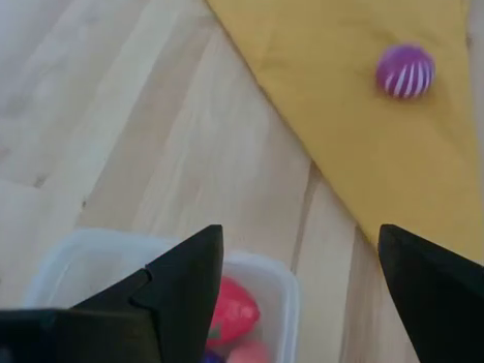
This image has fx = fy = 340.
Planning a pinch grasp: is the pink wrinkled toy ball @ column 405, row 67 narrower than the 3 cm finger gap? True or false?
False.
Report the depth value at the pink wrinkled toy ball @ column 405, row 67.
Around 31 cm.
